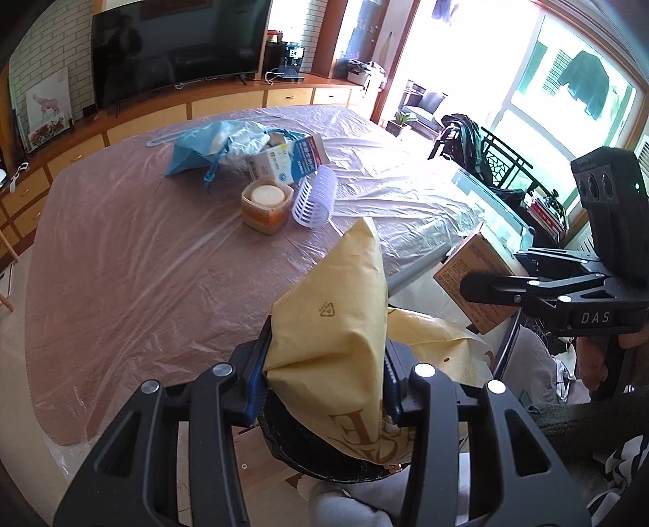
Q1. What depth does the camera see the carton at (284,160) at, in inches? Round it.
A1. about 9 in

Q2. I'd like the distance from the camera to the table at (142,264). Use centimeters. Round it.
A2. about 19 cm

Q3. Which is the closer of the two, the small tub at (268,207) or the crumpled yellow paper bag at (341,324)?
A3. the crumpled yellow paper bag

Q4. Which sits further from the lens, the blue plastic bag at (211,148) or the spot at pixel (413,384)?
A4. the blue plastic bag at (211,148)

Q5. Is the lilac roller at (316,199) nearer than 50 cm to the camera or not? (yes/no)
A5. yes

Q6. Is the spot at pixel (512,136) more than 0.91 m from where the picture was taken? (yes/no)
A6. yes

